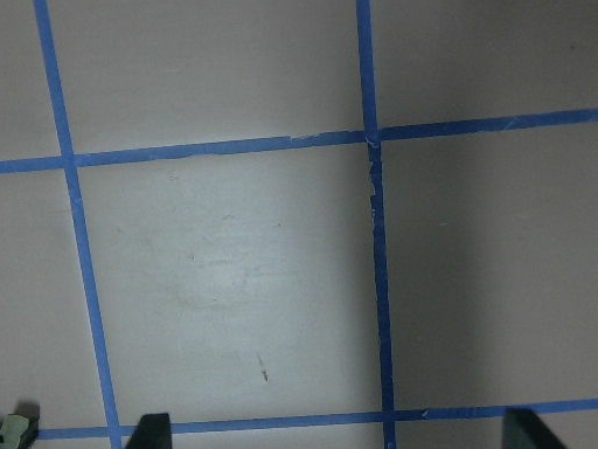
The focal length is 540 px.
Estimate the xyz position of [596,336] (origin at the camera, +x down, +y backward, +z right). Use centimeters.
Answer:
(9.2, -44.8, 24.4)

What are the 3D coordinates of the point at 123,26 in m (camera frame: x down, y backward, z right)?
(-0.149, -0.408, -0.133)

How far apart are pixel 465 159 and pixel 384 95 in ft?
0.26

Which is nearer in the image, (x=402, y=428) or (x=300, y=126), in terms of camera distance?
(x=300, y=126)

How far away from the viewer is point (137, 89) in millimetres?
417

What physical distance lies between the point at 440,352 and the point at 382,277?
8.2cm

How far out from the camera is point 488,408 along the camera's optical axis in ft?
1.52

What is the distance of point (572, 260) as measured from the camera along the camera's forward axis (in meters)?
0.43

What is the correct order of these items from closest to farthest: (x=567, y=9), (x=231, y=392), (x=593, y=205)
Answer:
(x=567, y=9)
(x=593, y=205)
(x=231, y=392)

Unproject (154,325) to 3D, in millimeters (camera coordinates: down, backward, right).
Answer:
(86, -457, -122)

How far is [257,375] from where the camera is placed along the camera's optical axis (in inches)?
18.26

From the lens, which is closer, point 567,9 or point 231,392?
point 567,9

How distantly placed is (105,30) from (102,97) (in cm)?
4.9

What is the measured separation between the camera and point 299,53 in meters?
0.41

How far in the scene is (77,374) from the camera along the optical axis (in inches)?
18.42

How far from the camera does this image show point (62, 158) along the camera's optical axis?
43.0 centimetres

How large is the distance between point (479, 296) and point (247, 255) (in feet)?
0.63

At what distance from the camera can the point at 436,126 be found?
41.7 centimetres

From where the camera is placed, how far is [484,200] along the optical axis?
42.7 cm

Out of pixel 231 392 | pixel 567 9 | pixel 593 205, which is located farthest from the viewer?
pixel 231 392

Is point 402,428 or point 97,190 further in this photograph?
point 402,428

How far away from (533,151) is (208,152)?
251 millimetres

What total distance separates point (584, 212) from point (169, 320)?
0.35m
